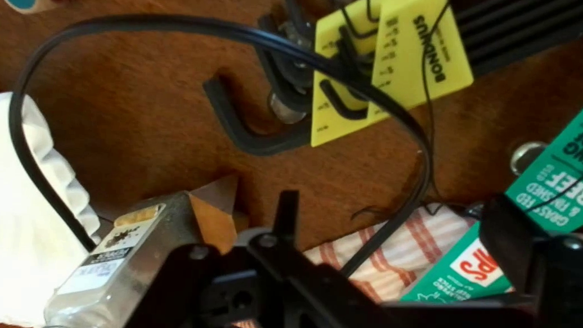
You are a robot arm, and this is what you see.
Question: Need depth of the hex keys seen at (265, 143) from the camera. Answer in a sentence.
Answer: The hex keys seen at (265, 143) are at a depth of 19.7 cm.

Question: Which object has the greater depth, the green wrapper seen at (563, 171) or the table seen at (135, 121)? Answer in a sentence.
Answer: In this photo, of the green wrapper seen at (563, 171) and the table seen at (135, 121), the more distant one is the table.

Question: Give an estimate of the distance between the hex keys seen at (265, 143) and the white filter seen at (12, 189). Answer in a sentence.
Answer: Measured in 3D, the distance from the hex keys seen at (265, 143) to the white filter seen at (12, 189) is 15.9 cm.

Question: Depth of the white filter seen at (12, 189) from the viewer? Answer in a sentence.
Answer: In camera coordinates, the white filter seen at (12, 189) has a depth of 24.7 cm.

Question: Say the depth of the spot at (390, 112). Answer in a sentence.
Answer: In camera coordinates, the spot at (390, 112) has a depth of 15.9 cm.

